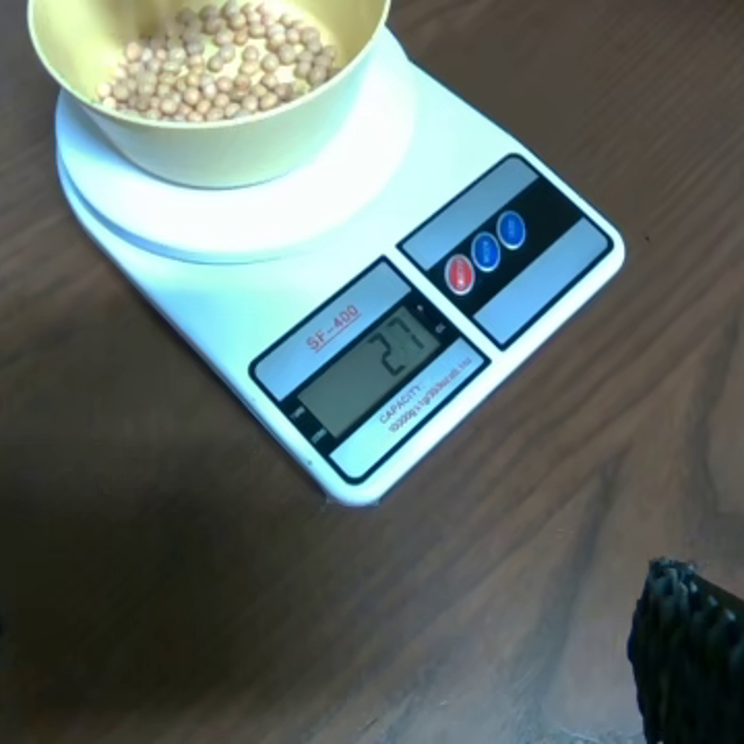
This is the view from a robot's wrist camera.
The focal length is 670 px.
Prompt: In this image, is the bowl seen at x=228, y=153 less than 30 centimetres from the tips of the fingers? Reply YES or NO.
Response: YES

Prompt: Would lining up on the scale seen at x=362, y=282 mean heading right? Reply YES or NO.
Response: YES

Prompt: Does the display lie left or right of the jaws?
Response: Right

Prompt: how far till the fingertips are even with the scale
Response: About 16 centimetres

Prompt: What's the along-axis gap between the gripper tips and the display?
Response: About 14 centimetres

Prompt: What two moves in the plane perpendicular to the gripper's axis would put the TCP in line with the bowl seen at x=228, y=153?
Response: 3 centimetres left and 4 centimetres up

